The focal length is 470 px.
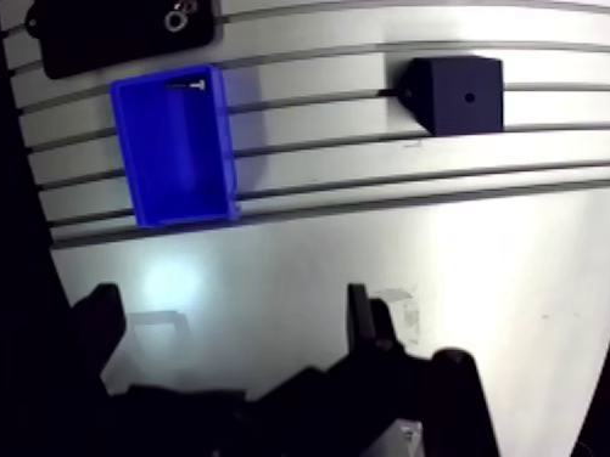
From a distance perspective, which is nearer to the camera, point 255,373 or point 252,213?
point 252,213

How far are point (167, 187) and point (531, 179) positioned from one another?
0.434 metres

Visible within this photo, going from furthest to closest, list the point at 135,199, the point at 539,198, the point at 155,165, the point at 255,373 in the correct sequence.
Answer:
the point at 255,373, the point at 539,198, the point at 155,165, the point at 135,199

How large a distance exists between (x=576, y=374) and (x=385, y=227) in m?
0.437

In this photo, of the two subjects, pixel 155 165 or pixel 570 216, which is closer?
pixel 155 165

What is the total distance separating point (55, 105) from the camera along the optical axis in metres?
0.481

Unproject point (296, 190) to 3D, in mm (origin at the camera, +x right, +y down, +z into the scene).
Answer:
(-10, -44, 532)

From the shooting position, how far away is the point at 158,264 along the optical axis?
0.548m

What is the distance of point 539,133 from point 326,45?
0.894 feet

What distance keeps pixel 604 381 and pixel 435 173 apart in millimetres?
2202

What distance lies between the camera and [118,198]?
1.727 ft

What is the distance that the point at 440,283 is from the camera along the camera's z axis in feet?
1.864

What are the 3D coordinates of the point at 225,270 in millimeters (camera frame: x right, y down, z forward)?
(-95, 50, 553)

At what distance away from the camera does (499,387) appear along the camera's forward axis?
0.643m

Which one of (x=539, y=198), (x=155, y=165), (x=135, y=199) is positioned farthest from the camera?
(x=539, y=198)

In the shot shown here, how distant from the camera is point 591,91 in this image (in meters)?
0.481

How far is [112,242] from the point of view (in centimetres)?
53.4

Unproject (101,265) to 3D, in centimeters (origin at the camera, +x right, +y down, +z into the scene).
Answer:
(-25.6, 4.5, 54.8)

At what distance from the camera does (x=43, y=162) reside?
1.651 ft

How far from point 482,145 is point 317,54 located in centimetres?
21.5

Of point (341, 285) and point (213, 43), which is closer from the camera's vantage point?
point (213, 43)

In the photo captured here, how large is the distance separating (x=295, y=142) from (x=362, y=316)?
15.18 inches

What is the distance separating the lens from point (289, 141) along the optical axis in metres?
0.504
